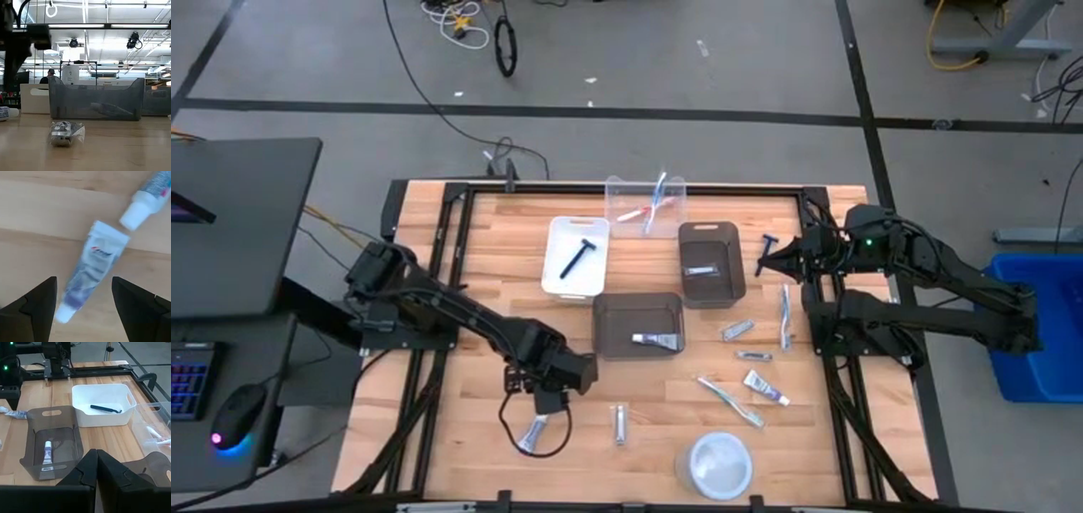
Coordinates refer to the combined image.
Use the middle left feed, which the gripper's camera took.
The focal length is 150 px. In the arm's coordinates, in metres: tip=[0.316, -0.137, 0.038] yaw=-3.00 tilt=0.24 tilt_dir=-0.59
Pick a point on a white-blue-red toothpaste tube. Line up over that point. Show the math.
White-blue-red toothpaste tube: at (89, 268)
Spot straight below the gripper: (88, 273)
Error right in the picture ≈ 0.000 m
Error up in the picture ≈ 0.005 m
Picture right, in the arm's axes = (cos(yaw), sin(yaw)) = (cos(-3.00), sin(-3.00)) = (-0.990, -0.141)
Picture up, in the arm's axes = (-sin(yaw), cos(yaw)) = (0.141, -0.990)
Move = error right × picture right + error up × picture up = 0.000 × (-0.990, -0.141) + 0.005 × (0.141, -0.990) = (0.001, -0.005) m
New position = tip + move = (0.316, -0.137) + (0.001, -0.005) = (0.317, -0.142) m
Length of the move = √(0.001² + (-0.005)²) = 0.005 m
Lined up before moving (within 0.02 m)? 0.005 < 0.02, so yes
